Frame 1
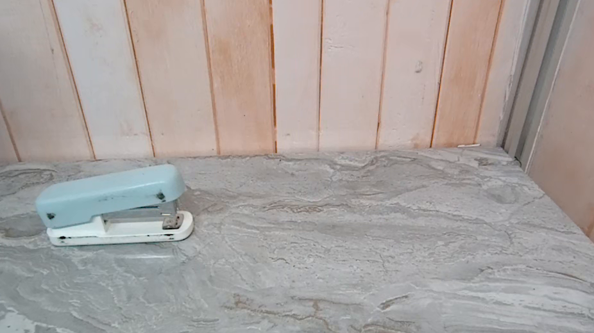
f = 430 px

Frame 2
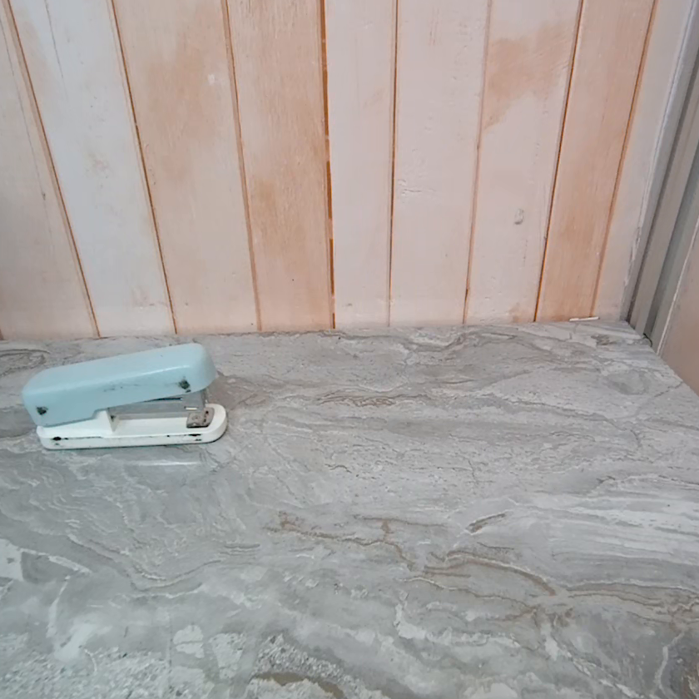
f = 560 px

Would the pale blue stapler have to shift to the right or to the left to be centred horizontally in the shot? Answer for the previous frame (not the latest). right
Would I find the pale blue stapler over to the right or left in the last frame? left
